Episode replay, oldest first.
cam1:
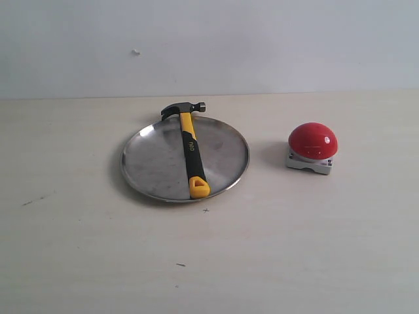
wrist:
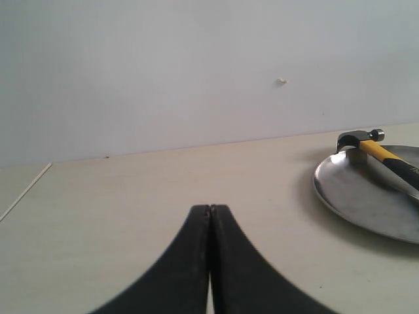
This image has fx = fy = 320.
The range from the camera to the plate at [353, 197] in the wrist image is 0.478 meters.
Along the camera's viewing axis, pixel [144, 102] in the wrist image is 0.645 meters out.
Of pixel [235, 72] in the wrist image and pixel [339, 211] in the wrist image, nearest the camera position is pixel [339, 211] in the wrist image.
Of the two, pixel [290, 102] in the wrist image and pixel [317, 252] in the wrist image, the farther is pixel [290, 102] in the wrist image.
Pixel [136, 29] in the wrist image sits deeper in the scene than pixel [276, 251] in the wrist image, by 0.179 meters.
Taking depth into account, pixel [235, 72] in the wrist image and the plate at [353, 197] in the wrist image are 0.304 meters apart.
